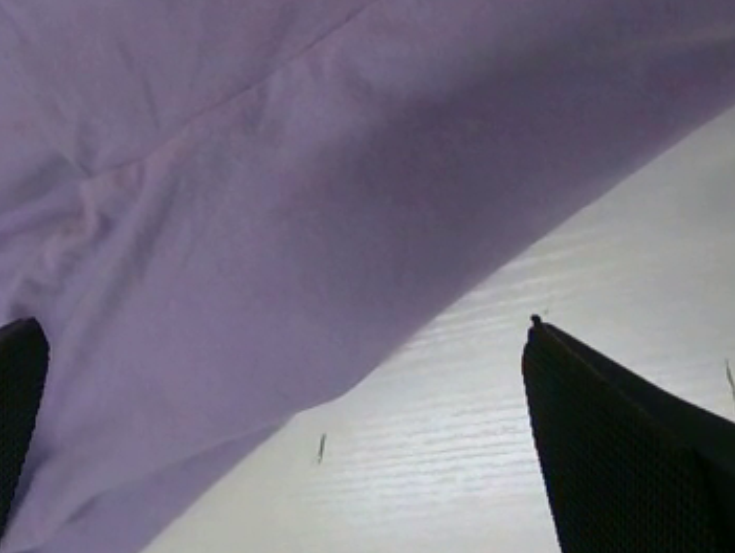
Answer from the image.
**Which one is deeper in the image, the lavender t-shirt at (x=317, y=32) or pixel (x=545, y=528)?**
Pixel (x=545, y=528).

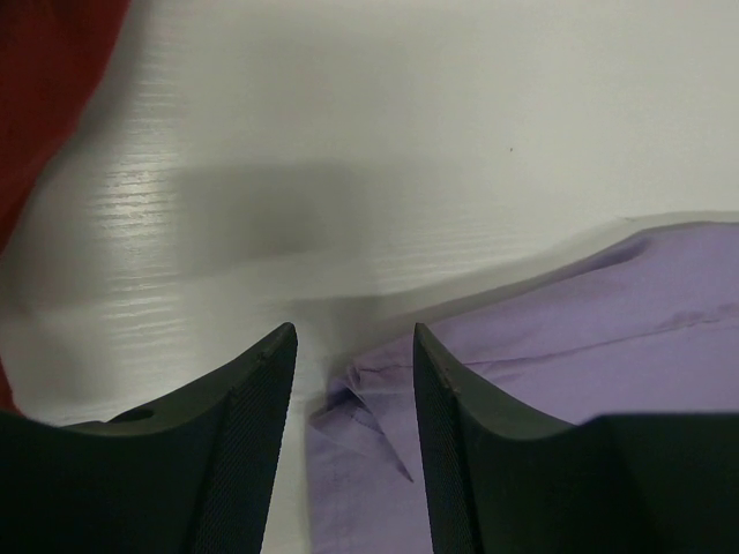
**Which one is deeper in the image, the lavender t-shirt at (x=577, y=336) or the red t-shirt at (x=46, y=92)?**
The lavender t-shirt.

